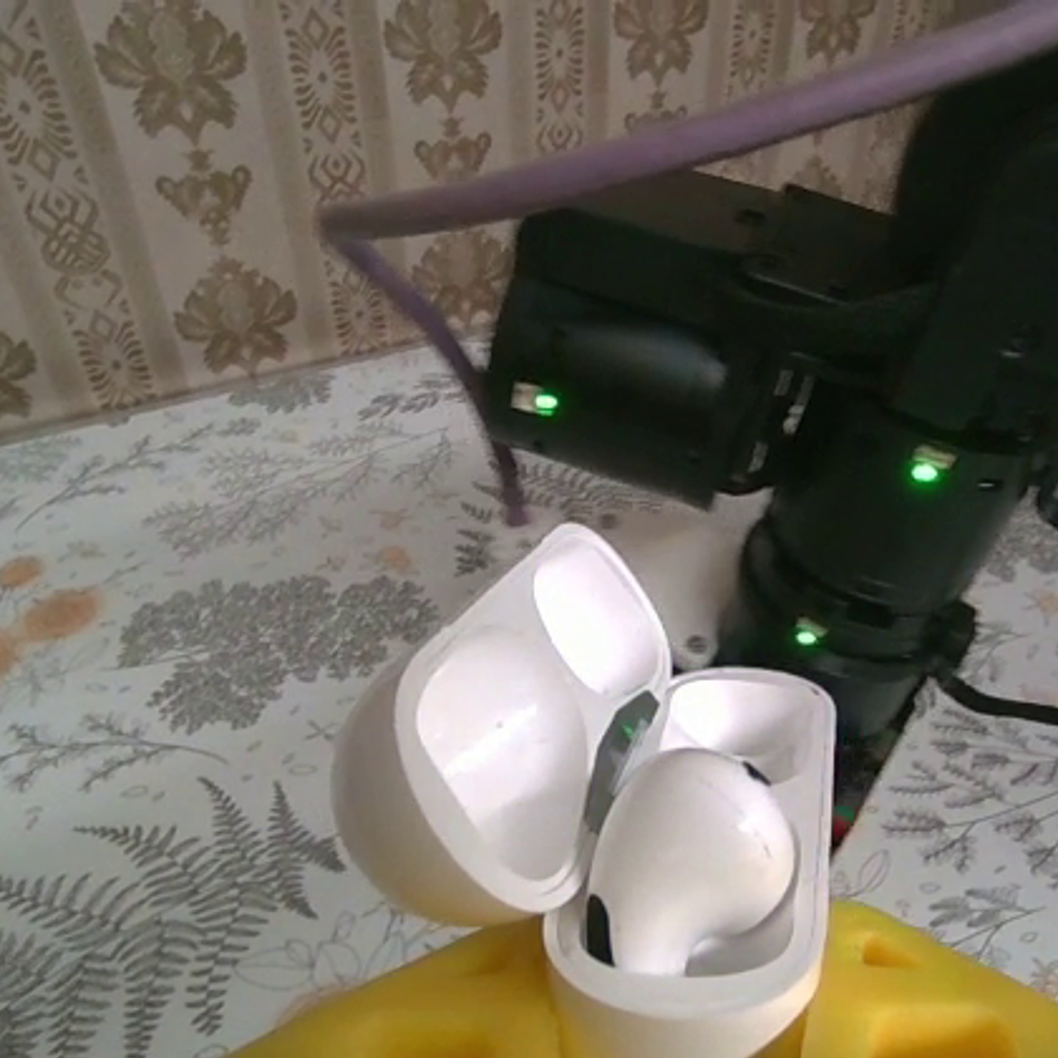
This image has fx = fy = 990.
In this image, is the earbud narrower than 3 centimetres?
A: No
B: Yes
B
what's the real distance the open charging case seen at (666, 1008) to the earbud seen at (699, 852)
1.0 centimetres
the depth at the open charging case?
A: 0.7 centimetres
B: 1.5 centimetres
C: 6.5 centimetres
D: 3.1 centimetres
C
